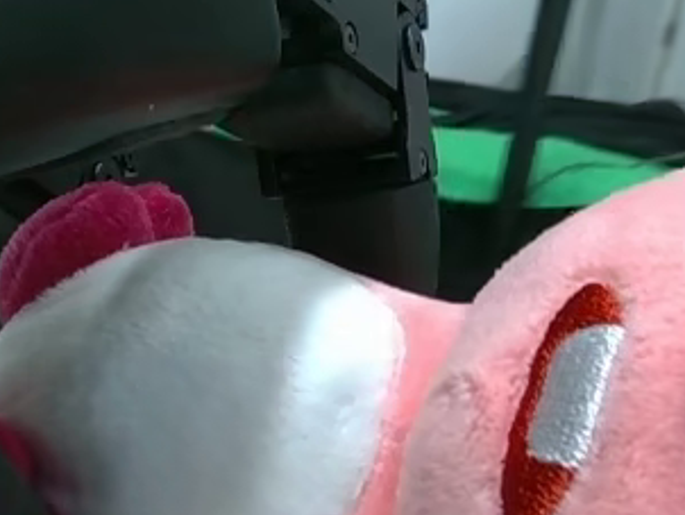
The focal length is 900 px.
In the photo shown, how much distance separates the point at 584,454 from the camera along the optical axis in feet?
0.244

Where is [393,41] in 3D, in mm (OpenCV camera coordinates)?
(8, -33, 143)

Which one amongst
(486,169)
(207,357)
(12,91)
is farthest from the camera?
(486,169)

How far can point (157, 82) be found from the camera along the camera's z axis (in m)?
0.078

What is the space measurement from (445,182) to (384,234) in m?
0.711

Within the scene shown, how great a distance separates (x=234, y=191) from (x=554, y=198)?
327 millimetres

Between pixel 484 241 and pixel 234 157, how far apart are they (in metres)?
0.275

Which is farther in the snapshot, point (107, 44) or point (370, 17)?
point (370, 17)

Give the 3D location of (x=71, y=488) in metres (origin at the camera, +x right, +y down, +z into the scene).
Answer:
(-0.031, 0.026, 0.099)

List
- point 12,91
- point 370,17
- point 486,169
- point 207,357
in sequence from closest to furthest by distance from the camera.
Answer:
1. point 12,91
2. point 207,357
3. point 370,17
4. point 486,169

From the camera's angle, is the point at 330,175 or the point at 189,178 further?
the point at 189,178

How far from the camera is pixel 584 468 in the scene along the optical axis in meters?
0.074

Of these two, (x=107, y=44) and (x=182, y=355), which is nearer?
(x=107, y=44)

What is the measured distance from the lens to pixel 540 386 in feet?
0.261

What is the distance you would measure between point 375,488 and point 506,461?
0.056ft

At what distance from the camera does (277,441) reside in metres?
0.094

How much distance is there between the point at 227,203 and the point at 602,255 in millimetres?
875

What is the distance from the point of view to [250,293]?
0.105 m

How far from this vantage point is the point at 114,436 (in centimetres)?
9.9

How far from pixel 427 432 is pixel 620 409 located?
0.019m

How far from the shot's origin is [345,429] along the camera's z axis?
0.304 feet

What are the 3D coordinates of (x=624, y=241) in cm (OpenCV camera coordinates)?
(2.6, -0.1, 8.3)

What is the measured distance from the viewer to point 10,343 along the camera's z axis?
0.114 metres
